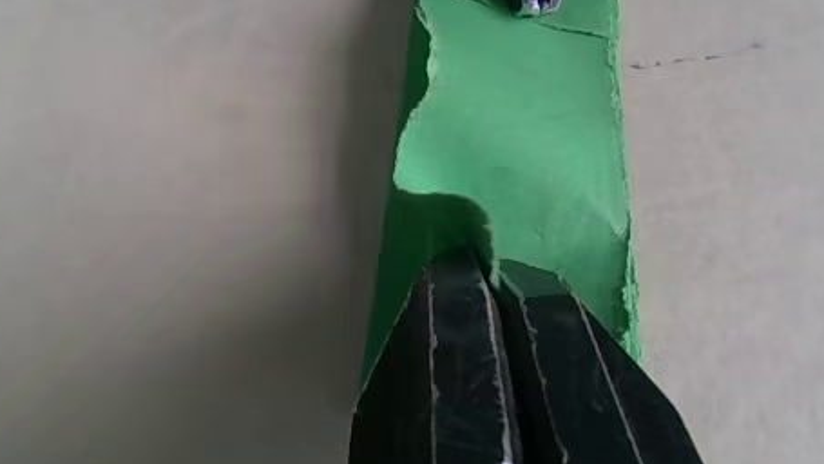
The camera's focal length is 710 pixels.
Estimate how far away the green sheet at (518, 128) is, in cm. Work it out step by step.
True span ≈ 3.8 cm
Opposite edges: (399, 133), (621, 124)
Apparent span = sqrt((621 - 399)^2 + (133 - 124)^2) = 222 px
Distance = focal length * true span / apparent span = 710 * 3.8 / 222 = 12.2 cm
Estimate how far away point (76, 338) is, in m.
0.090
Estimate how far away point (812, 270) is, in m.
0.115
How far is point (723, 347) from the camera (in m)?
0.107
